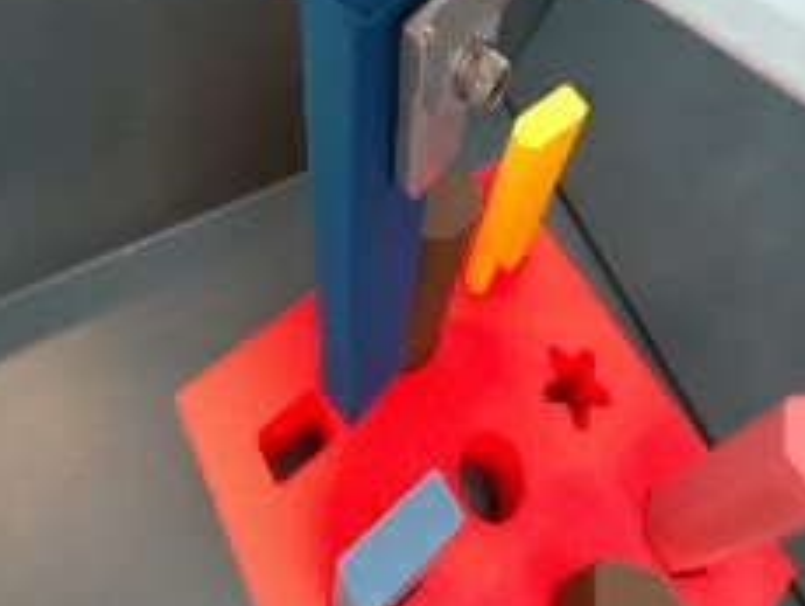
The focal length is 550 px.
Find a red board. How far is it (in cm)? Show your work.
Position in the image: (579, 495)
Opposite edges: (240, 561), (664, 394)
Size in pixels = sqrt((664 - 240)**2 + (561 - 394)**2) = 456 px
Physical size ~ 23.7 cm
Depth = focal length * physical size / size in pixels = 550 * 23.7 / 456 = 28.6 cm
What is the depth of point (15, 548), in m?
0.29
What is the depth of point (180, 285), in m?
0.37
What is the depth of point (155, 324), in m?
0.35
